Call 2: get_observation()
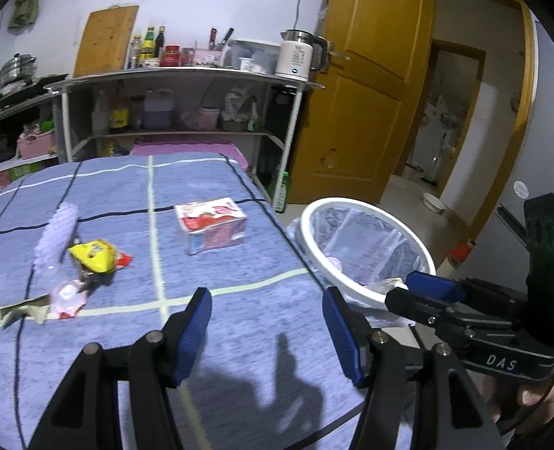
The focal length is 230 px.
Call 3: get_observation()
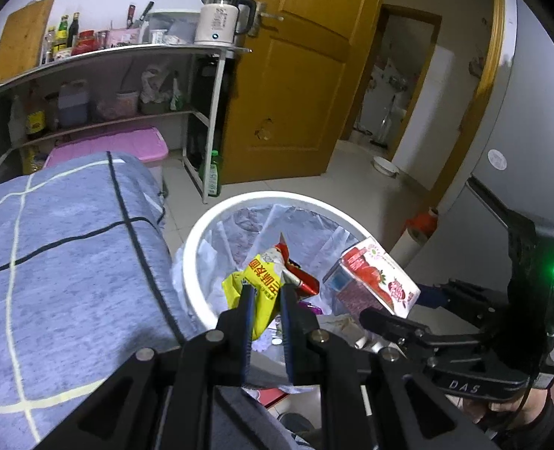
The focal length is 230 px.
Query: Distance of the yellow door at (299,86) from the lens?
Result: Maybe 41.5 inches.
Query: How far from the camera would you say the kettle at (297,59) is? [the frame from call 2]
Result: It's about 29.9 inches away.
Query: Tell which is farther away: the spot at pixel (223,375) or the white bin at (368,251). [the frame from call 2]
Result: The white bin at (368,251) is more distant.
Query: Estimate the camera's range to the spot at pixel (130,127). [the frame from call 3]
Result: The spot at pixel (130,127) sits about 33.4 inches away.
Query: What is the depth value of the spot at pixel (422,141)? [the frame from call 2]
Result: 102.6 inches.
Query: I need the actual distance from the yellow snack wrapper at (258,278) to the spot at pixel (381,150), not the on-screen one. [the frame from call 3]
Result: About 134.3 inches apart.
